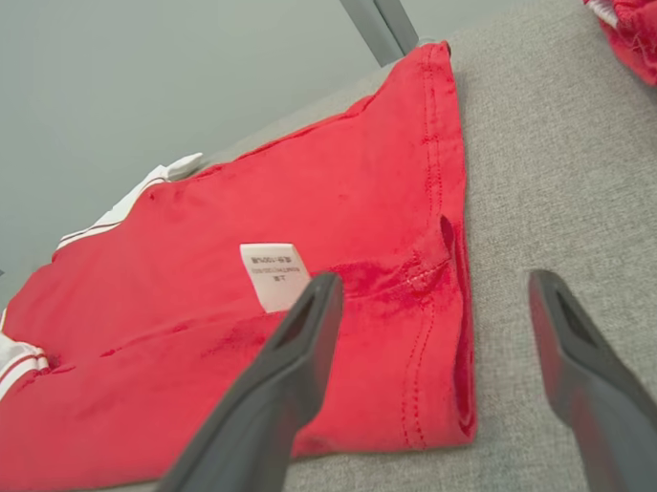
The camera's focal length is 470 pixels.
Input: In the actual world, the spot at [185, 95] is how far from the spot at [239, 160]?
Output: roughly 445 millimetres
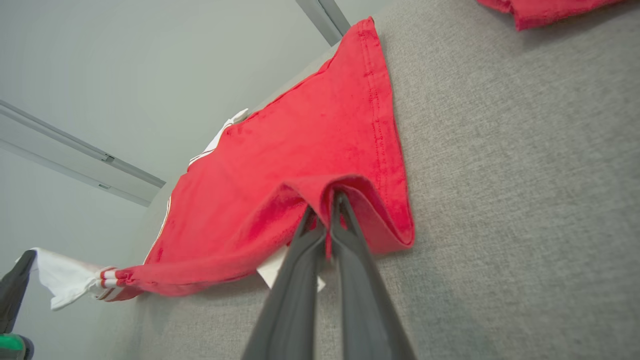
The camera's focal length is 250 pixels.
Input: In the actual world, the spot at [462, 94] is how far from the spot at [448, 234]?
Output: roughly 87 millimetres
